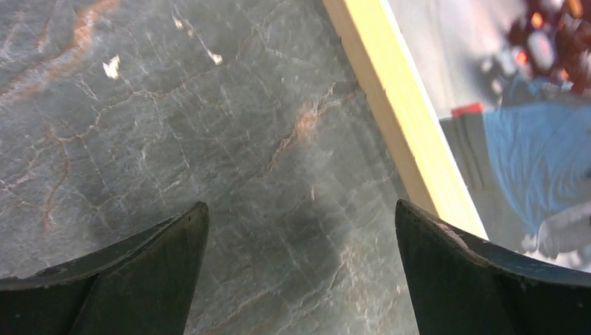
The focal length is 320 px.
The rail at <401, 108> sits 17.1 centimeters from the camera.
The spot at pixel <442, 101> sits 18.6 centimeters from the camera.
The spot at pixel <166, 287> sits 10.4 centimeters from the camera.
